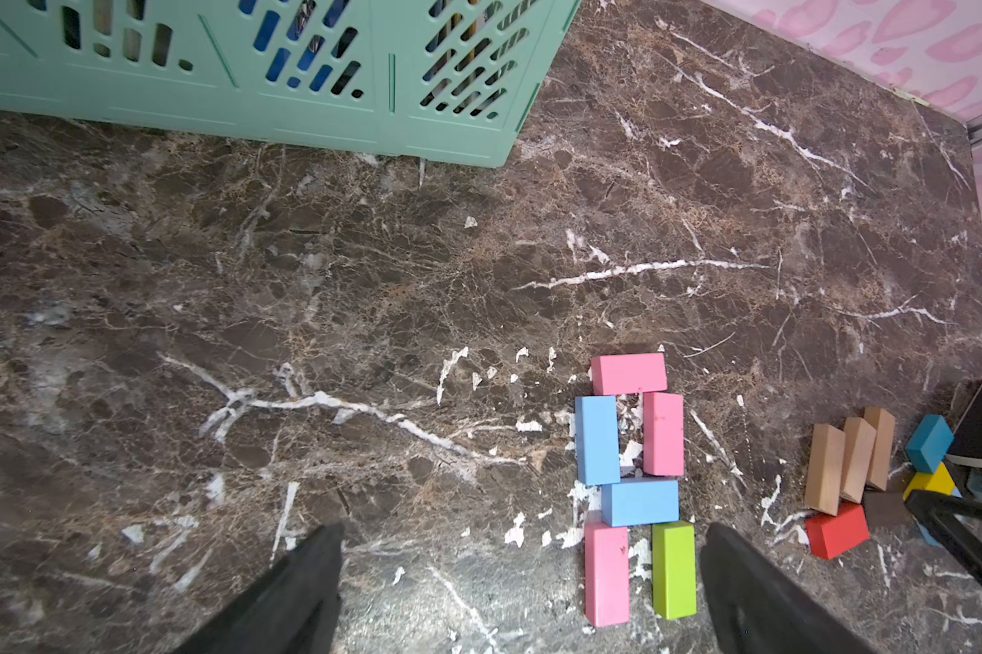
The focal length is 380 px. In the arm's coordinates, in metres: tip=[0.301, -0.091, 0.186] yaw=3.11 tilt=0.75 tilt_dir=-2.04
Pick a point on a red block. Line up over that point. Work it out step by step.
Red block: pixel (836, 530)
Spot straight below the gripper: (431, 464)
Error right in the image ≈ 0.364 m
Error up in the image ≈ -0.070 m
Image right, in the arm's axes = (cos(yaw), sin(yaw)) = (cos(3.11), sin(3.11)) = (-1.000, 0.032)
Image up, in the arm's axes = (-sin(yaw), cos(yaw)) = (-0.032, -1.000)
Move = error right × image right + error up × image up = 0.364 × (-1.000, 0.032) + (-0.070) × (-0.032, -1.000) = (-0.362, 0.082) m
Goal = tip + move = (0.301, -0.091) + (-0.362, 0.082) = (-0.061, -0.009) m
Length of the move = √((-0.362)² + 0.082²) = 0.371 m
Lined up before the move (within 0.02 m)? 0.371 ≥ 0.02, so no
